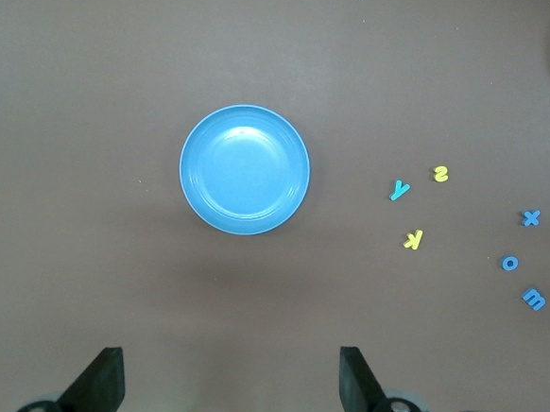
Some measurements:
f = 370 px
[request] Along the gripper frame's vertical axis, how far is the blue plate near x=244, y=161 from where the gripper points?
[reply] You'd move 0.112 m up.
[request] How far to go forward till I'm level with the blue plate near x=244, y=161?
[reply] I'd say 0.415 m.
